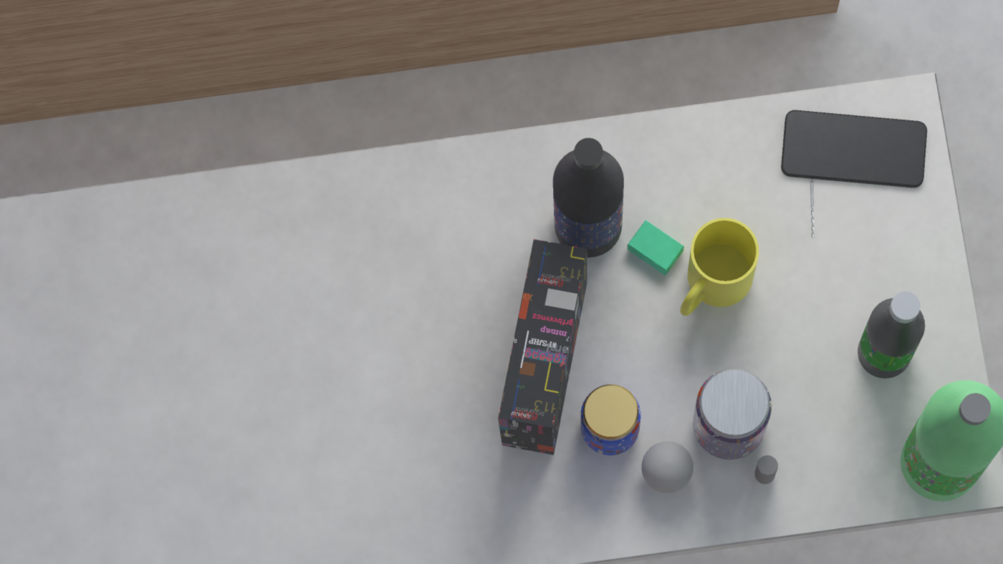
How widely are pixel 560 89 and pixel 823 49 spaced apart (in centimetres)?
37.9

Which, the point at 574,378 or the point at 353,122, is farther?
the point at 353,122

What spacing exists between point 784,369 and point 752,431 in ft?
0.536

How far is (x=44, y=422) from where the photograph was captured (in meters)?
3.384

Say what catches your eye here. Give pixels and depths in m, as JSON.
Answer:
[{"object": "ball", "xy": [667, 467], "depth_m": 3.296}]

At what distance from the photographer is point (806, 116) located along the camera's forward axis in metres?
3.433

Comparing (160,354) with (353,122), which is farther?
(353,122)

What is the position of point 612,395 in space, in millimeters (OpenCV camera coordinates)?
(119, 122, 3277)

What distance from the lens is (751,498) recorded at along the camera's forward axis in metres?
3.343

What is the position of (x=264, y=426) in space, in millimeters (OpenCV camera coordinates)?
(-263, 160, 3376)

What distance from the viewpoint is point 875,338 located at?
10.616ft

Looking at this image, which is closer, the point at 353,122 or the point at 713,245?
the point at 713,245

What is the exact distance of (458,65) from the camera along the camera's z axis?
4345mm

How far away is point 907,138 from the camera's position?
11.233ft

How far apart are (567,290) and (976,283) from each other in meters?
1.174

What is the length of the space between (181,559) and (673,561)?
1017 millimetres

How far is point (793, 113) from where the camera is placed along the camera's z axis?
3.434m

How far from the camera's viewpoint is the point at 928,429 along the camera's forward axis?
3.113 meters
